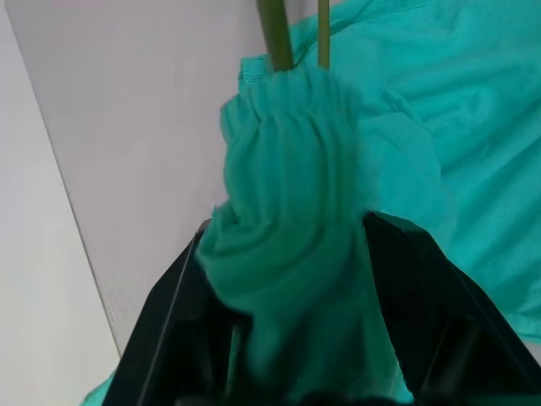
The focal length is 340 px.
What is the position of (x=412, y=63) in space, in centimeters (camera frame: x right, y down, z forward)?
(9.6, -9.2, 22.3)

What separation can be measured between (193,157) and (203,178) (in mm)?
20

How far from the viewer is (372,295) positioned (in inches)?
3.25

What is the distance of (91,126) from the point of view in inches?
11.73

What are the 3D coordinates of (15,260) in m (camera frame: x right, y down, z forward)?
(-0.222, 0.052, 0.294)

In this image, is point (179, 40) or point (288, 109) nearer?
point (288, 109)

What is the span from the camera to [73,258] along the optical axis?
28.0cm

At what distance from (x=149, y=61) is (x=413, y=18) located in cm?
21.4

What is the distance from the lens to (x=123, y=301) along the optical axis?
0.262 metres

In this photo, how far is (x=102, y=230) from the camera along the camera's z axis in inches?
10.93

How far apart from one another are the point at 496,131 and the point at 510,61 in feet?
0.145

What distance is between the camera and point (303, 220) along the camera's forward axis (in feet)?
0.246

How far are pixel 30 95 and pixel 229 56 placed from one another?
203 millimetres

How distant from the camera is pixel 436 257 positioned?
0.234 feet

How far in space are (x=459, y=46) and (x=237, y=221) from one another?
219mm

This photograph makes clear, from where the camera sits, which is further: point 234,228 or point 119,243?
point 119,243

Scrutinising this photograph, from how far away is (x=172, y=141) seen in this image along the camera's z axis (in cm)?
27.5

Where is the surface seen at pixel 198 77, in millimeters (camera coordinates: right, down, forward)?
(-58, -103, 278)

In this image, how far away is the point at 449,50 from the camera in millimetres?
217

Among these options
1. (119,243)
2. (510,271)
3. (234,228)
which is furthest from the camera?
(119,243)

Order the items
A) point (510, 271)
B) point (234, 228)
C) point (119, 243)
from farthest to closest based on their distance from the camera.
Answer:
point (119, 243) > point (510, 271) > point (234, 228)

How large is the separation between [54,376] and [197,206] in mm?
178

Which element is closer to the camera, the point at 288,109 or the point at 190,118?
the point at 288,109
